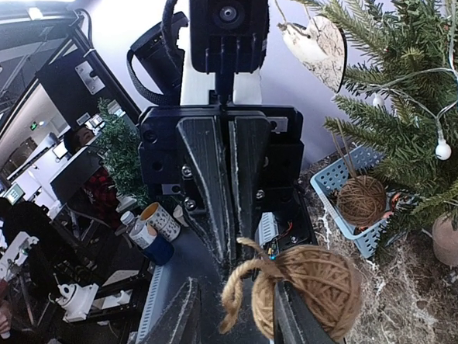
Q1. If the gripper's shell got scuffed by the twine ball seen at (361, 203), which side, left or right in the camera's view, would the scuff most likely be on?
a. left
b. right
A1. b.

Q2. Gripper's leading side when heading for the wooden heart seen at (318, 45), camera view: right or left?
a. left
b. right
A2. b.

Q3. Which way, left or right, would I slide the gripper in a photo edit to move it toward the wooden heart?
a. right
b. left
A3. a.

